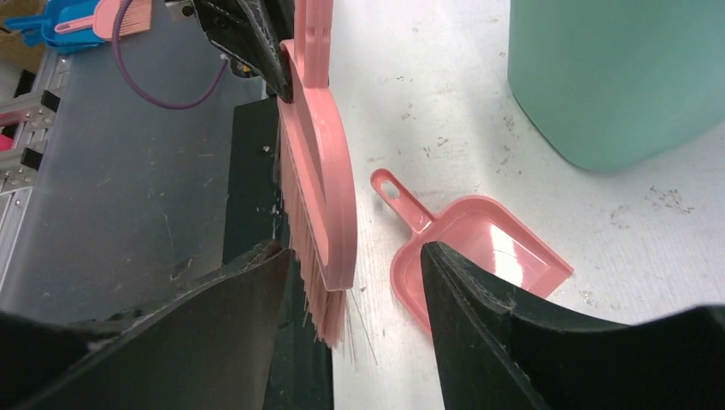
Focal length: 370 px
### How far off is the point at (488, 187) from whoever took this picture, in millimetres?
About 406 mm.

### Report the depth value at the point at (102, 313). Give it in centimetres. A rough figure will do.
About 48 cm.

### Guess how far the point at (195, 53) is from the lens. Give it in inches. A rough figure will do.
About 25 in.

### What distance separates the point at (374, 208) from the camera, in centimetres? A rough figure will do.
About 43 cm.

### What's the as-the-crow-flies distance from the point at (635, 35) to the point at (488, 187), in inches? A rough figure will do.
About 8 in.

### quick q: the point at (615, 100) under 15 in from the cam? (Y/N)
Y.

